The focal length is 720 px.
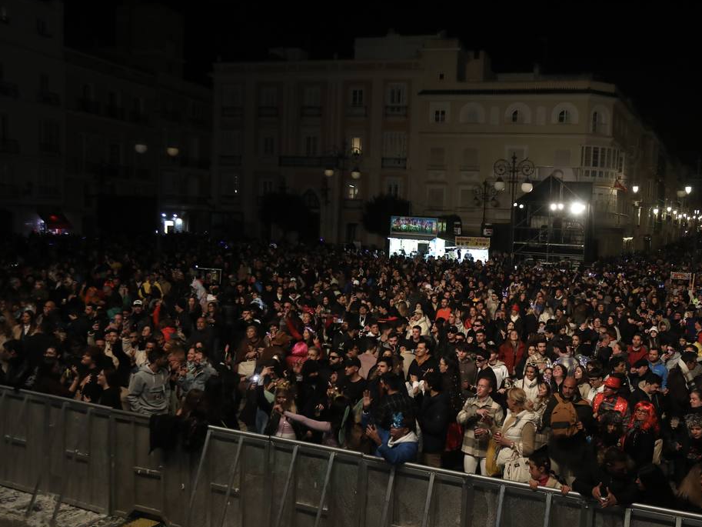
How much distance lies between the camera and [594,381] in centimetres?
764

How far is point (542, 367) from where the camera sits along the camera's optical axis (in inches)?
328

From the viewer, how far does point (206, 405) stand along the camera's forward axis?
22.0 feet

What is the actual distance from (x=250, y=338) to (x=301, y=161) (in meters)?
39.3

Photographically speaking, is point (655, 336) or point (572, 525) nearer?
point (572, 525)

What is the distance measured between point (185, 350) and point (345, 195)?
128 ft

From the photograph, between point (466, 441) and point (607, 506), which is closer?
point (607, 506)

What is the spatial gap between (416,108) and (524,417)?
134 ft

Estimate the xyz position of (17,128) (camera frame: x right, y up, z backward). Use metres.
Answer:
(-17.53, 7.13, -39.45)

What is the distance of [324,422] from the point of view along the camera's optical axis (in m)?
6.74

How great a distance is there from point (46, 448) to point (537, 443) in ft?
15.8

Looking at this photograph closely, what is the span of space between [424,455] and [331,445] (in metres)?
0.88

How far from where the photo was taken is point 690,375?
8993 millimetres

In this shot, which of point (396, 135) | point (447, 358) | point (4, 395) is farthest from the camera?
point (396, 135)

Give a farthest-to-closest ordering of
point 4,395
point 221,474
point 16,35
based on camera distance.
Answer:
point 16,35 > point 4,395 > point 221,474

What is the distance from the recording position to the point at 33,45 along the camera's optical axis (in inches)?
1567

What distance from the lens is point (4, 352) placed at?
8.62 meters

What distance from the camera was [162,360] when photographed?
7751 millimetres

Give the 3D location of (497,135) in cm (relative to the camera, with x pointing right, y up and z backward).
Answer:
(907, 788, -4370)

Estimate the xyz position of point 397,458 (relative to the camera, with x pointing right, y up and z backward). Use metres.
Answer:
(0.37, -1.52, -5.55)

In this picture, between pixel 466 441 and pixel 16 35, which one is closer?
pixel 466 441

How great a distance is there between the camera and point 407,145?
151 feet

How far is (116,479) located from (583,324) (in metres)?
8.80
